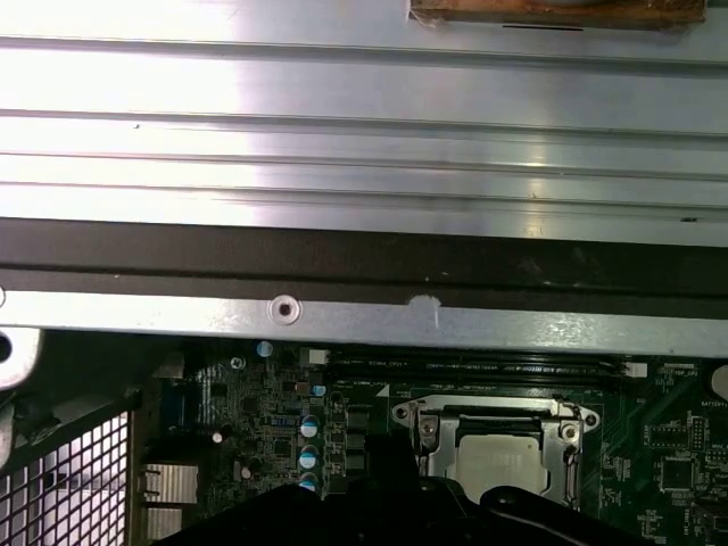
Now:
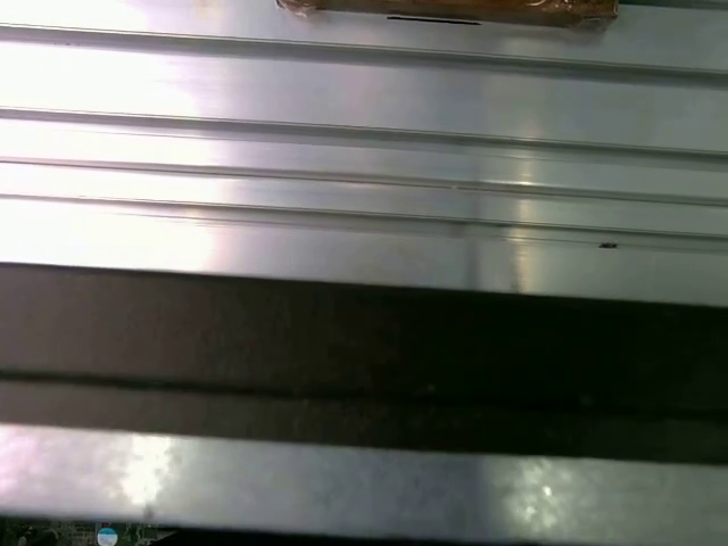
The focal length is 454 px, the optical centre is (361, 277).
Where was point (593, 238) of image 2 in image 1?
[674, 213]
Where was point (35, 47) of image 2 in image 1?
[195, 59]
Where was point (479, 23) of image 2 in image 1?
[582, 29]
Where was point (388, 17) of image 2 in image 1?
[504, 26]
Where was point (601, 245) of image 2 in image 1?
[682, 219]
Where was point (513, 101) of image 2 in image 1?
[609, 98]
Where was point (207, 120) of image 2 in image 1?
[346, 119]
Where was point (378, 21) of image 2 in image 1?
[494, 29]
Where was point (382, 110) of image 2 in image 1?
[497, 108]
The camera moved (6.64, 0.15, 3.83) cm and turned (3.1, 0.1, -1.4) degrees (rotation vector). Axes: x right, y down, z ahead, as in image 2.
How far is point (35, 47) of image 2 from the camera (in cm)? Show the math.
Same point in image 1: (195, 59)
Lens distortion: small
With the camera's turn undone = (195, 59) rotated by (-3.1, -0.1, 1.4) degrees = (203, 85)
Shift in x = 203 - 35 = 168 px
Pixels from centre = 203 - 361 = -158 px
Depth = (focal length * move right - pixels from centre * move ahead) / shift = (454 * 6.64 - (-158) * 3.83) / 168 = (3014.56 - (-605.14)) / 168 = 3619.7 / 168 = 21.5 cm
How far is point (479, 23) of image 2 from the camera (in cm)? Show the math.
Same point in image 1: (582, 29)
Lens distortion: small
With the camera's turn undone = (582, 29) rotated by (-3.1, -0.1, 1.4) degrees = (581, 65)
Shift in x = 581 - 479 = 102 px
Pixels from centre = 581 - 361 = 220 px
Depth = (focal length * move right - pixels from centre * move ahead) / shift = (454 * 6.64 - 220 * 3.83) / 102 = (3014.56 - 842.6) / 102 = 2171.96 / 102 = 21.3 cm
